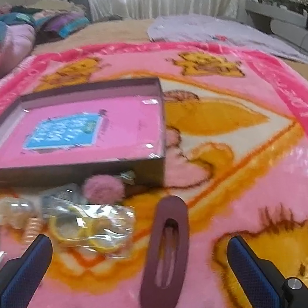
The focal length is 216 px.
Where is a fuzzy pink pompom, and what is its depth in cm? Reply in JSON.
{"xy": [103, 189], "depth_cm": 20.9}
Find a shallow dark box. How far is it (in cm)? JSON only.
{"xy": [72, 172], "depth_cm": 22.6}
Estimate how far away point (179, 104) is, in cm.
36.1
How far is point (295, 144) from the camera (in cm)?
27.1
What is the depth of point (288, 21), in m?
1.276
